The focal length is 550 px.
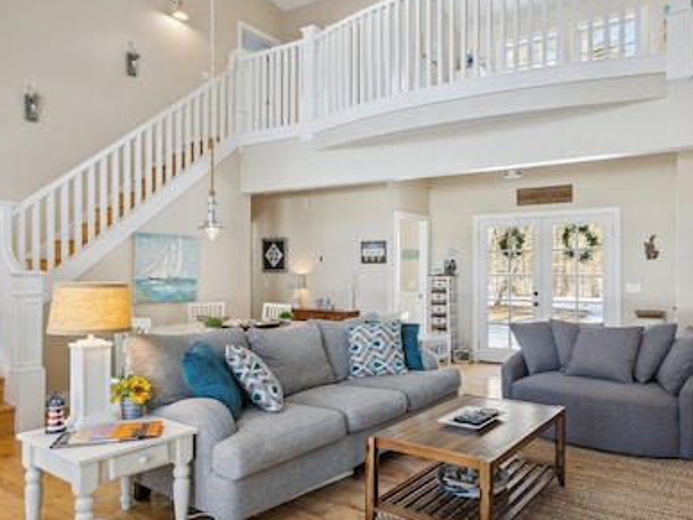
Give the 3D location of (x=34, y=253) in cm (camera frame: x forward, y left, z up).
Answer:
(511, 264, 5)

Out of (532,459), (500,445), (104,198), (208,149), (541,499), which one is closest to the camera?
(500,445)

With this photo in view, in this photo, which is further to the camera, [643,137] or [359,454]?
[643,137]

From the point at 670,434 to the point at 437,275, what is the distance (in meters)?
4.48

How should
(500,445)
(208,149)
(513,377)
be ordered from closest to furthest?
(500,445) < (513,377) < (208,149)

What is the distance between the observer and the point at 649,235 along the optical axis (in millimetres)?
6242

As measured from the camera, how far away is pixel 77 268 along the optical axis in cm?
564

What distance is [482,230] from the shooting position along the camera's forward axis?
25.0 ft

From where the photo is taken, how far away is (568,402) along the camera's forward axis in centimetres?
393

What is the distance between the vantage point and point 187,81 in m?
7.91

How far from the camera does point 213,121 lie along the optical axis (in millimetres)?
7033

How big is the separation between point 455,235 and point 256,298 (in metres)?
3.12

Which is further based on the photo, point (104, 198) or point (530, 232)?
point (530, 232)

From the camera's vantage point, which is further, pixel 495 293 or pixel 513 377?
pixel 495 293

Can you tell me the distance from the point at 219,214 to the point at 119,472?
4676 millimetres

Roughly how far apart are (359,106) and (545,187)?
2.87 m

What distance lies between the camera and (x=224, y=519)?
2.77 meters

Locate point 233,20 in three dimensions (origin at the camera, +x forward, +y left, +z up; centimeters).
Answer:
(859, 164, 356)

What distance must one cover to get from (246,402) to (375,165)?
336 cm

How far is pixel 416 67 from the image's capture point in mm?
5266

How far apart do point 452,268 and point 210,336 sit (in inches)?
191

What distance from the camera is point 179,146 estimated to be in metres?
6.63

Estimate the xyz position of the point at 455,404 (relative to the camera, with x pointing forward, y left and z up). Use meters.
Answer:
(3.40, -0.69, -0.90)
